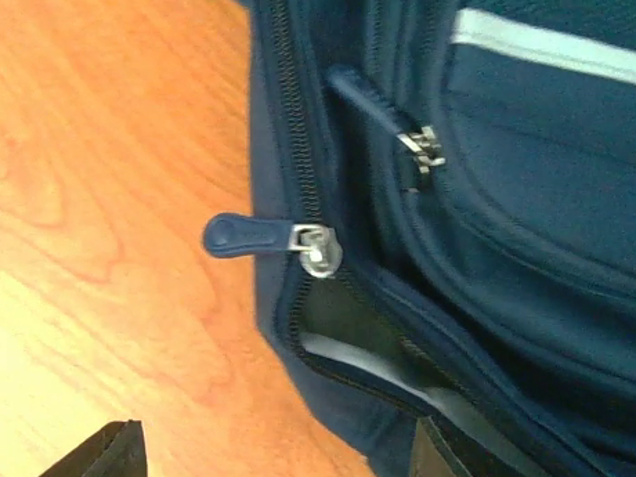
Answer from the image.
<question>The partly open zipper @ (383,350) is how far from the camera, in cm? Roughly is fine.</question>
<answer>17 centimetres</answer>
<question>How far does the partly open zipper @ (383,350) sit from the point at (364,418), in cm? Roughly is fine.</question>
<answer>3 centimetres</answer>
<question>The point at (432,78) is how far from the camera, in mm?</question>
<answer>161 millimetres</answer>
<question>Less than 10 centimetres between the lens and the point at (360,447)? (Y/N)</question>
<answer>N</answer>
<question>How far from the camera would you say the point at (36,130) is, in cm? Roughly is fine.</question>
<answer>21 centimetres</answer>
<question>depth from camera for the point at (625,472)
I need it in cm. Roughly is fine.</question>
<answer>17 centimetres</answer>
